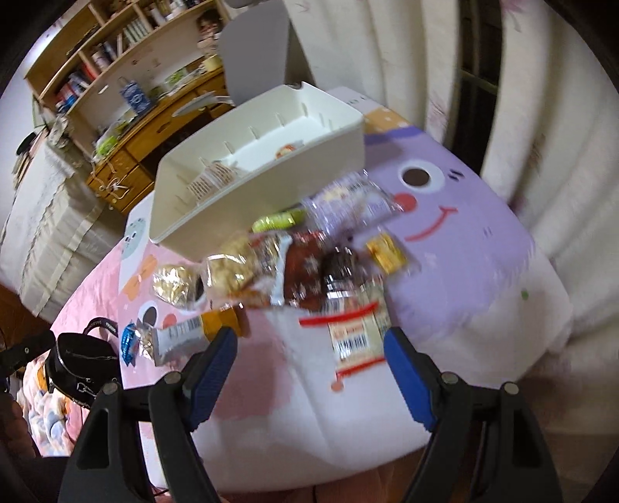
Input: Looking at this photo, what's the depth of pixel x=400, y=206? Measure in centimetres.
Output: 27.2
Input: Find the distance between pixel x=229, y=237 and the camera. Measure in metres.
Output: 0.290
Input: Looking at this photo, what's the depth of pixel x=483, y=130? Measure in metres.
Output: 0.364
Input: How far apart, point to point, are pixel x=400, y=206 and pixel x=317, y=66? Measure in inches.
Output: 21.1
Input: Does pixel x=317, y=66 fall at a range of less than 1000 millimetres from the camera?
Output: Yes
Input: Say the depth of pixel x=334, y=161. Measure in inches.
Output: 10.7
